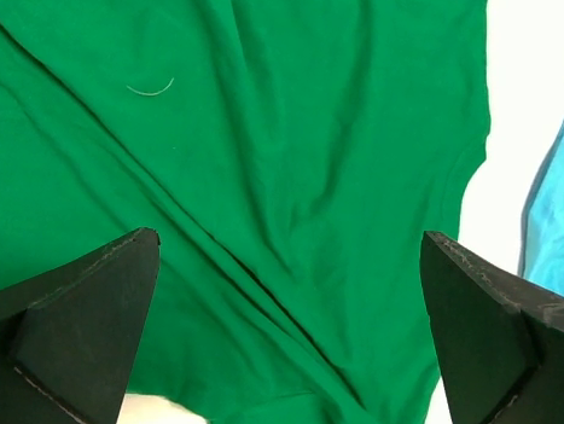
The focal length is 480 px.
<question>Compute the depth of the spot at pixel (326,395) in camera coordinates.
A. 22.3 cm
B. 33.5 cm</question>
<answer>B</answer>
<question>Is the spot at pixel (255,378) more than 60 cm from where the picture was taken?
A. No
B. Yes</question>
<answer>A</answer>
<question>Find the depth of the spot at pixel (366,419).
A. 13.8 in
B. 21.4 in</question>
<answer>A</answer>
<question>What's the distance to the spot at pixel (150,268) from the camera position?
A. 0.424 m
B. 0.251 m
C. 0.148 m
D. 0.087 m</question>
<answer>C</answer>
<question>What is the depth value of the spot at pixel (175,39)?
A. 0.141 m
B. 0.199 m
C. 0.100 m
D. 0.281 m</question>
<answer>D</answer>
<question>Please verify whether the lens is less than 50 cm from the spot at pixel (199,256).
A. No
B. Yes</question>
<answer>B</answer>
